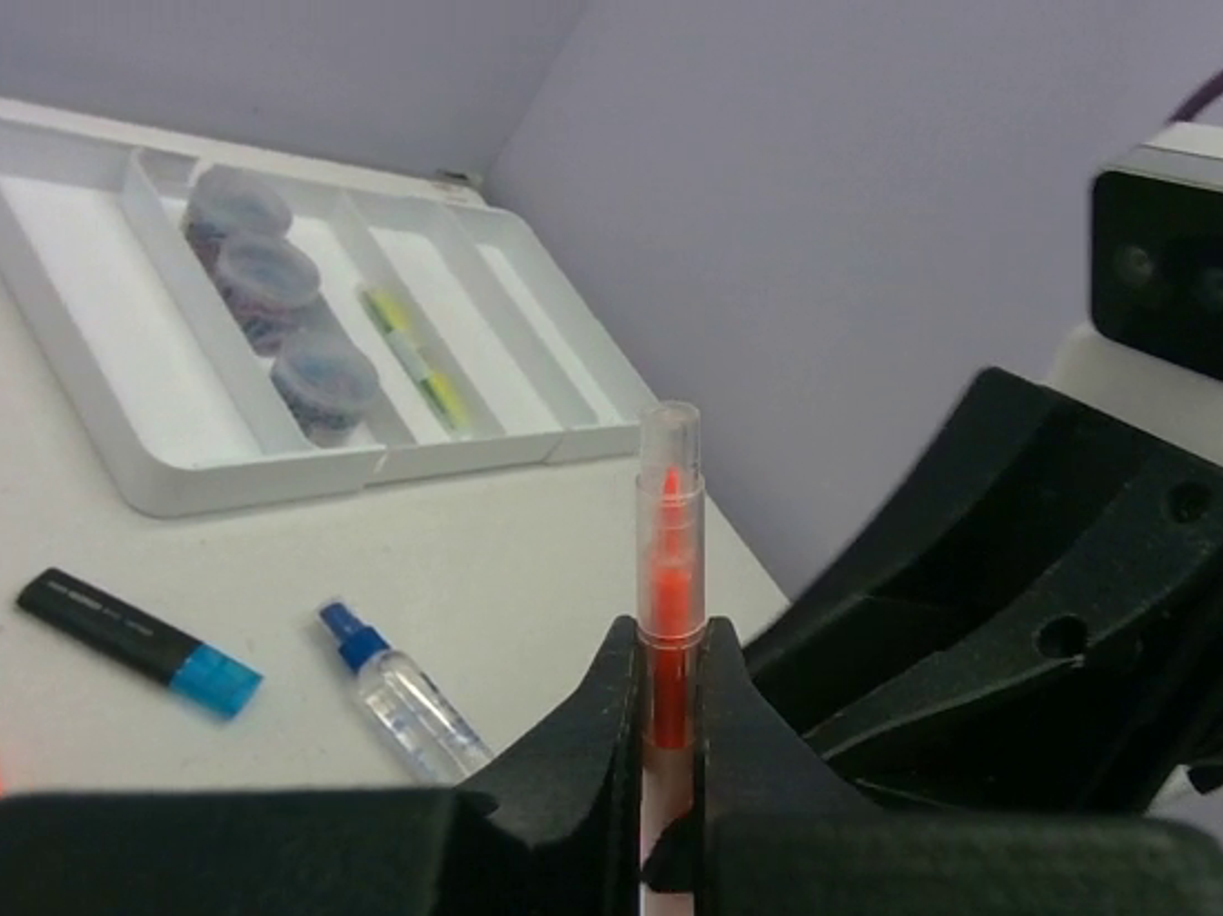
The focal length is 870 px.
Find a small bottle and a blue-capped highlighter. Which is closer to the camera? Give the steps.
Small bottle: pixel (403, 701), depth: about 45.3 cm
Blue-capped highlighter: pixel (138, 648), depth: about 39.3 cm
Comparison: 39.3 < 45.3
Closer: blue-capped highlighter
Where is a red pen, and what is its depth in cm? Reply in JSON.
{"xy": [668, 559], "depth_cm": 11.6}
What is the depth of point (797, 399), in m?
0.82
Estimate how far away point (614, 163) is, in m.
0.88
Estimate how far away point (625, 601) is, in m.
0.65
